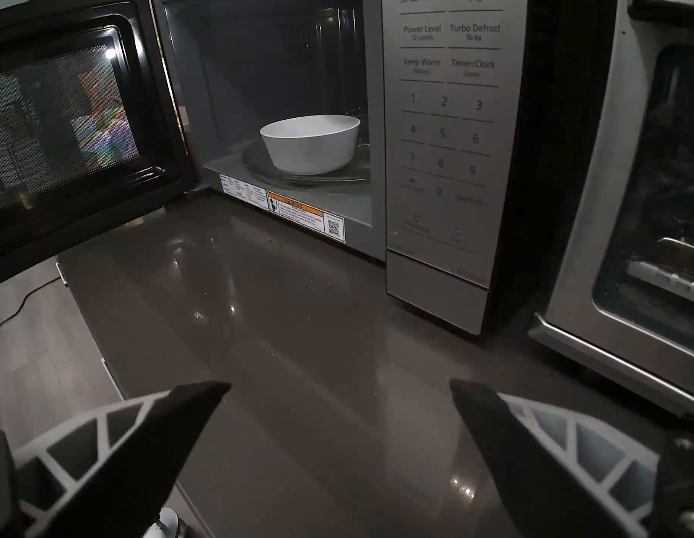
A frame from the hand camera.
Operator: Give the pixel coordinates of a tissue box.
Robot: no tissue box visible
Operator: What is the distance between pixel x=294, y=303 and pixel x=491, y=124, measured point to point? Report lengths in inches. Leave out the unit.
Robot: 8.4
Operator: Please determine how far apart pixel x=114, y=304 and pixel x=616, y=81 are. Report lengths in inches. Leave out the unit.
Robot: 16.4
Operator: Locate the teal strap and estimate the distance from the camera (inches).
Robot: not in the image
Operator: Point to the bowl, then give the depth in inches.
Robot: x=311, y=142, 15.5 inches
